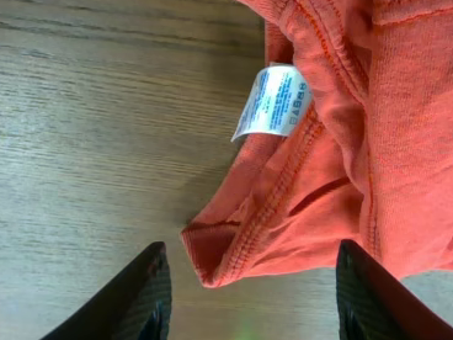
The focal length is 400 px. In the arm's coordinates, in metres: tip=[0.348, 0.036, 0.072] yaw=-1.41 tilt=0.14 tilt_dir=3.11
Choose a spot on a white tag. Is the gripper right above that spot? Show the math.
White tag: pixel (281, 95)
Where the gripper would land: (259, 101)
Offset right in the picture ≈ 0.008 m
Offset up in the picture ≈ 0.003 m
Picture right, in the arm's axes = (cos(yaw), sin(yaw)) = (cos(-1.41), sin(-1.41)) = (0.160, -0.987)
Picture up, in the arm's axes = (-sin(yaw), cos(yaw)) = (0.987, 0.160)
Move = offset right × picture right + offset up × picture up = 0.008 × (0.160, -0.987) + 0.003 × (0.987, 0.160) = (0.004, -0.007) m
New position = tip + move = (0.348, 0.036) + (0.004, -0.007) = (0.352, 0.029) m
Distance to move = √(0.004² + (-0.007)²) = 0.008 m
Lined up (within 0.02 m)? 0.008 < 0.02, so yes
